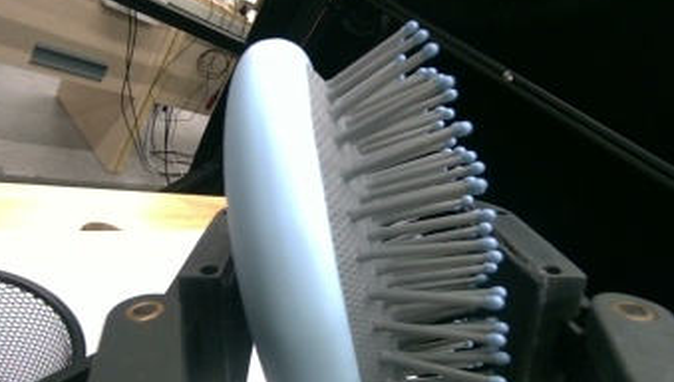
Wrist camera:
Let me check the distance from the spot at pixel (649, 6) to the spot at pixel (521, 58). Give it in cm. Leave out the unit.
27.2
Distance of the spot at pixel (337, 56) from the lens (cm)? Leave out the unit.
146.8
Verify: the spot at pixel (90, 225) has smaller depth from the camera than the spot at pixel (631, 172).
Yes.
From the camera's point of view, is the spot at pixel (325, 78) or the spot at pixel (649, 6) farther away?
spot at pixel (325, 78)
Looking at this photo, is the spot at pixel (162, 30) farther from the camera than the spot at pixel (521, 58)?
Yes.
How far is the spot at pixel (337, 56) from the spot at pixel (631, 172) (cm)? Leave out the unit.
90.8
